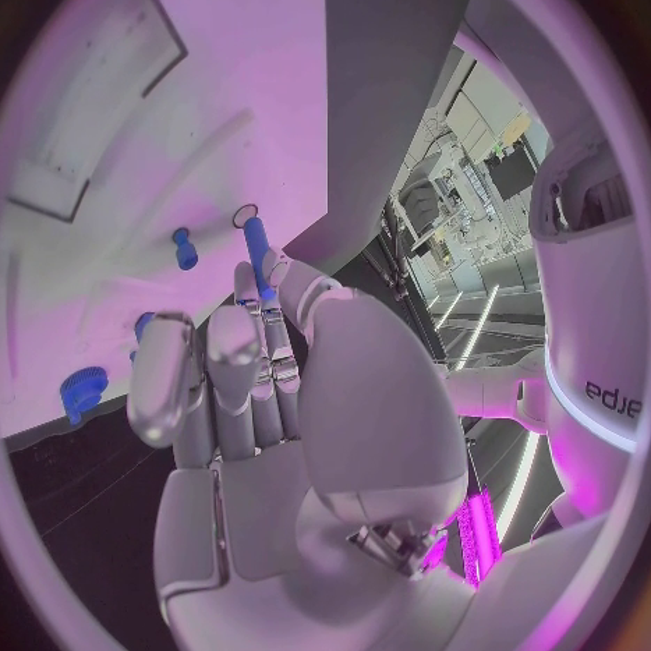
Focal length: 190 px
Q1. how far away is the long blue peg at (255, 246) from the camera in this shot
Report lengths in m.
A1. It's roughly 0.130 meters from the lens.

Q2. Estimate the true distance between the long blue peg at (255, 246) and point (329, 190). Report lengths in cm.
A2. Looks like 12.0 centimeters.

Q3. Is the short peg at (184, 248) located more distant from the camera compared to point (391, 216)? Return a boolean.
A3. false

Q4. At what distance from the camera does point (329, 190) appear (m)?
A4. It's 0.200 meters away.

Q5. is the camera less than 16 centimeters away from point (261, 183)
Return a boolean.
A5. true

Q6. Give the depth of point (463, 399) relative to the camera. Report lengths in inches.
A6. 14.1 inches or so.

